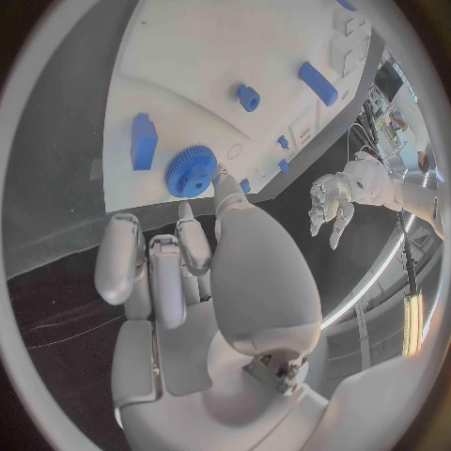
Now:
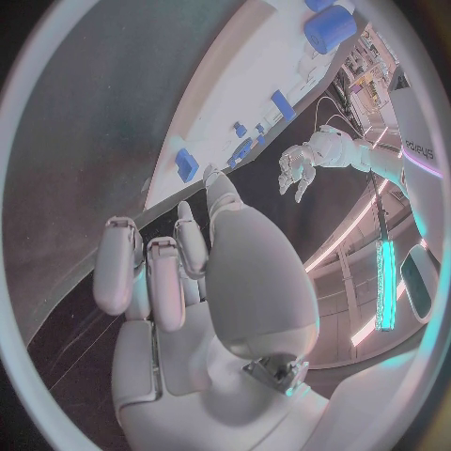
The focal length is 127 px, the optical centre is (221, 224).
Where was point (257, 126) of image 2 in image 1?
[281, 139]
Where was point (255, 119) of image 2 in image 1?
[276, 111]
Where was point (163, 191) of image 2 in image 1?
[131, 193]
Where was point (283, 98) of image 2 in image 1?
[316, 69]
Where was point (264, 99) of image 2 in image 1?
[288, 65]
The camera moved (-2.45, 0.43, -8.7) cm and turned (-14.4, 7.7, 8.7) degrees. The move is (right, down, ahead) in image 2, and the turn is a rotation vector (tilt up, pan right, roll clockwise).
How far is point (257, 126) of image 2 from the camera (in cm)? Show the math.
Same point in image 1: (281, 139)
Lens distortion: too large to triangulate
Depth ~ 24.3 cm
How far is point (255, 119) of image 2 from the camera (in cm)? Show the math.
Same point in image 1: (276, 111)
Lens distortion: too large to triangulate
Depth ~ 17.5 cm
